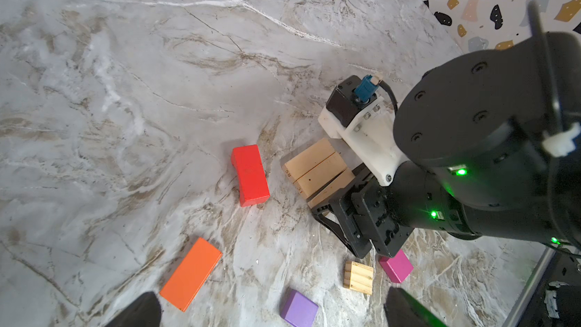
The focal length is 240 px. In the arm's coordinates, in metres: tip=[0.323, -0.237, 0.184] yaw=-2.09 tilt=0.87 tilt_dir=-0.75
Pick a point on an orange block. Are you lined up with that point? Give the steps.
Orange block: at (191, 272)
Going straight down, the gripper lands at: (229, 284)
Error right in the picture ~ -0.040 m
Error up in the picture ~ 0.011 m
Picture right, in the arm's axes = (cos(yaw), sin(yaw)) = (cos(-2.09), sin(-2.09)) = (-0.496, -0.868)
Picture up, in the arm's axes = (-sin(yaw), cos(yaw)) = (0.868, -0.496)
Move = error right * picture right + error up * picture up = -0.040 * (-0.496, -0.868) + 0.011 * (0.868, -0.496) = (0.029, 0.029) m
Goal = tip + move = (0.323, -0.237) + (0.029, 0.029) = (0.352, -0.208) m
Distance to move = sqrt(0.029**2 + 0.029**2) = 0.041 m
Lined up (within 0.02 m)? 0.041 >= 0.02, so no
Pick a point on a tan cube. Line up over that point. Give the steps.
Tan cube: at (359, 278)
Going straight down, the gripper lands at: (229, 284)
Error right in the picture ~ 0.149 m
Error up in the picture ~ 0.002 m
Picture right, in the arm's axes = (cos(yaw), sin(yaw)) = (cos(-2.09), sin(-2.09)) = (-0.496, -0.868)
Picture up, in the arm's axes = (-sin(yaw), cos(yaw)) = (0.868, -0.496)
Move = error right * picture right + error up * picture up = 0.149 * (-0.496, -0.868) + 0.002 * (0.868, -0.496) = (-0.072, -0.130) m
Goal = tip + move = (0.323, -0.237) + (-0.072, -0.130) = (0.251, -0.367) m
Distance to move = sqrt((-0.072)**2 + (-0.130)**2) = 0.149 m
Lined up before the move (within 0.02 m)? 0.149 >= 0.02, so no
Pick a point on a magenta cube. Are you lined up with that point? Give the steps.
Magenta cube: at (396, 266)
Going straight down, the gripper lands at: (229, 284)
Error right in the picture ~ 0.205 m
Error up in the picture ~ 0.015 m
Picture right, in the arm's axes = (cos(yaw), sin(yaw)) = (cos(-2.09), sin(-2.09)) = (-0.496, -0.868)
Picture up, in the arm's axes = (-sin(yaw), cos(yaw)) = (0.868, -0.496)
Move = error right * picture right + error up * picture up = 0.205 * (-0.496, -0.868) + 0.015 * (0.868, -0.496) = (-0.089, -0.185) m
Goal = tip + move = (0.323, -0.237) + (-0.089, -0.185) = (0.234, -0.422) m
Distance to move = sqrt((-0.089)**2 + (-0.185)**2) = 0.205 m
Lined up (within 0.02 m)? 0.205 >= 0.02, so no
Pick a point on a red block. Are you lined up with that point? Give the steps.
Red block: at (250, 175)
Going straight down, the gripper lands at: (229, 284)
Error right in the picture ~ 0.013 m
Error up in the picture ~ 0.104 m
Picture right, in the arm's axes = (cos(yaw), sin(yaw)) = (cos(-2.09), sin(-2.09)) = (-0.496, -0.868)
Picture up, in the arm's axes = (-sin(yaw), cos(yaw)) = (0.868, -0.496)
Move = error right * picture right + error up * picture up = 0.013 * (-0.496, -0.868) + 0.104 * (0.868, -0.496) = (0.084, -0.063) m
Goal = tip + move = (0.323, -0.237) + (0.084, -0.063) = (0.407, -0.300) m
Distance to move = sqrt(0.084**2 + (-0.063)**2) = 0.105 m
Lined up (within 0.02 m)? 0.105 >= 0.02, so no
